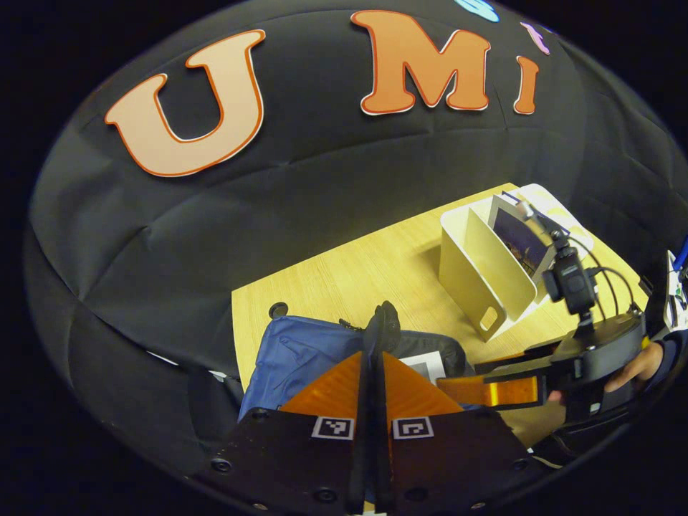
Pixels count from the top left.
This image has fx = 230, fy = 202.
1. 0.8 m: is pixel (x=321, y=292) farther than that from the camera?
no
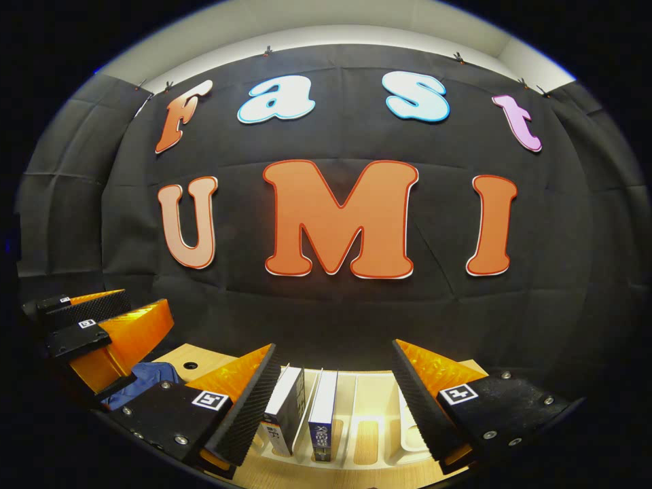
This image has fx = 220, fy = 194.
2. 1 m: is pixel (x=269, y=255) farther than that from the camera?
no
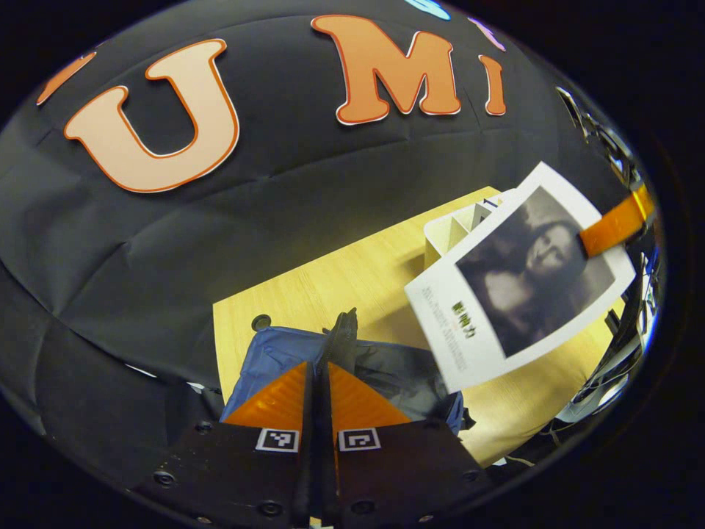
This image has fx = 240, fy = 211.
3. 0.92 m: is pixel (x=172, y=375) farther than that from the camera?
no
